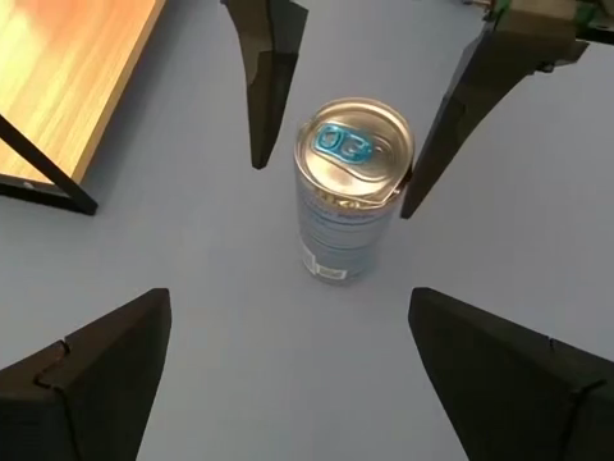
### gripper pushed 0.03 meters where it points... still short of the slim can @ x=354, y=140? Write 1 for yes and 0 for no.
1

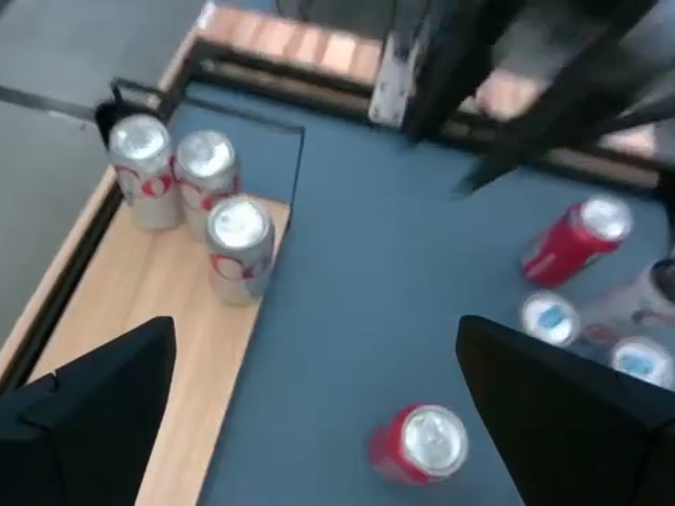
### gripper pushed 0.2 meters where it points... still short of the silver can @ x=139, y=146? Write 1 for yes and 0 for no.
1

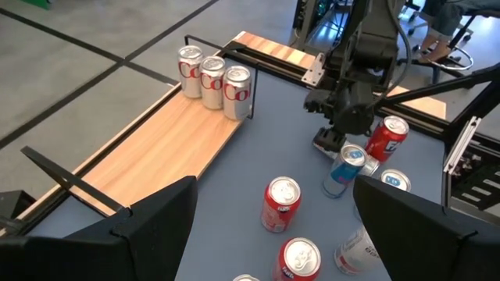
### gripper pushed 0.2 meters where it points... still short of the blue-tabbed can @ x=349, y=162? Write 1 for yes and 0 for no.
1

